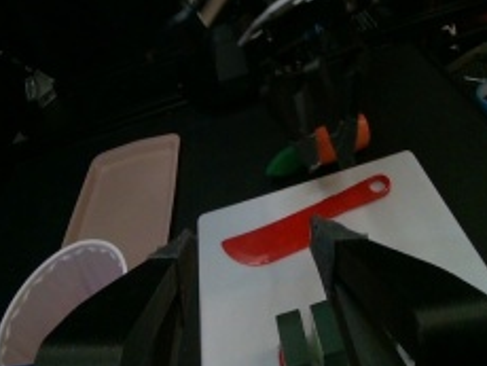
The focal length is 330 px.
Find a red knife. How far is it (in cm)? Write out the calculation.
Position in the image: (293, 229)
Edges: (234, 257), (391, 189)
Apparent size = sqrt((391 - 234)^2 + (257 - 189)^2) = 171 px
Physical size: about 17.1 cm
Distance from the camera = focal length * physical size / apparent size = 330 * 17.1 / 171 = 33.0 cm
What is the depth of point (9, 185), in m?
0.505
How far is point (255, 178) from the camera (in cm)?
39.7
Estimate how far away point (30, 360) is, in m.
0.229
